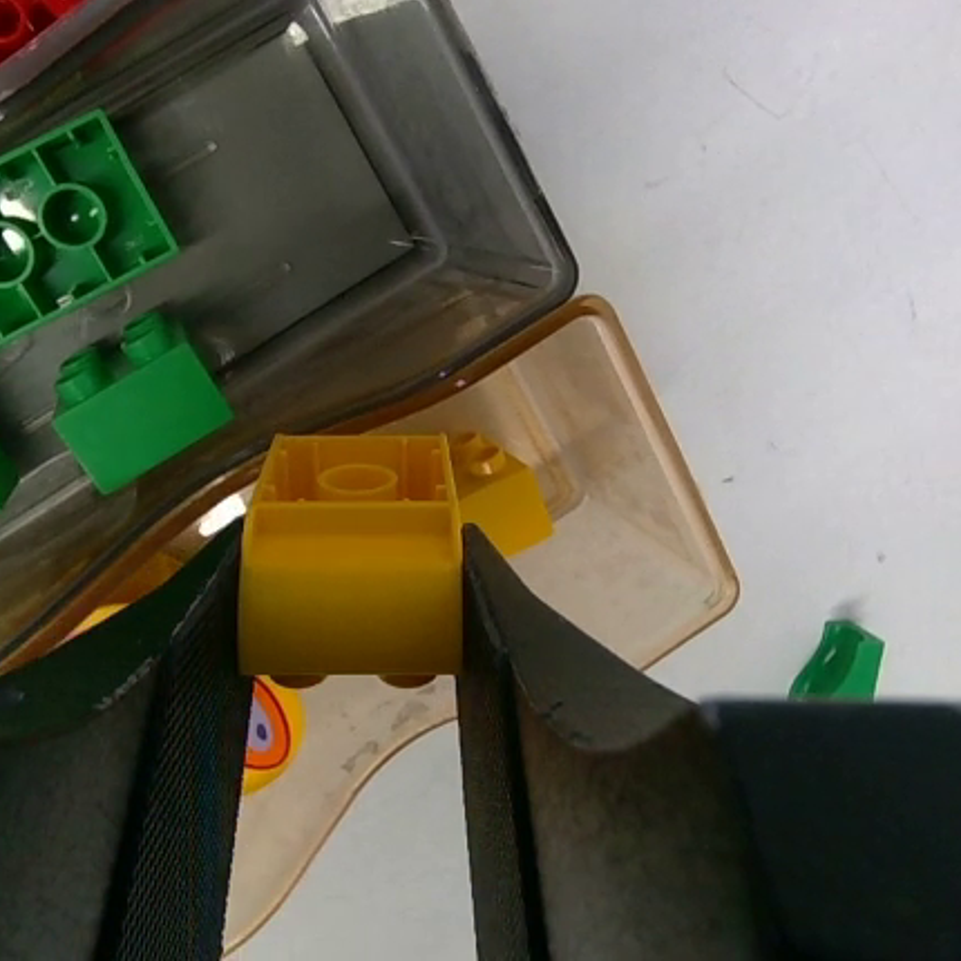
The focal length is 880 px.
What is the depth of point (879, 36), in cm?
23.4
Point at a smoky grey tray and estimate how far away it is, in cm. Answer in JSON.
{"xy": [296, 166], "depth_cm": 20.4}
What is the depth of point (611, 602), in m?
0.207
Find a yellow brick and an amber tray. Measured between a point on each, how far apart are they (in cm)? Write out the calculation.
Yellow brick: pixel (354, 546), depth ≈ 12.3 cm
Amber tray: pixel (664, 526), depth ≈ 19.2 cm
Gap across the image ≈ 6.6 cm
Depth gap = 19.2 - 12.3 = 6.9 cm
Total distance = √(gap across the image² + depth gap²) = √(6.6² + 6.9²) = 9.5 cm
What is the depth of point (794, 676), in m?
0.285
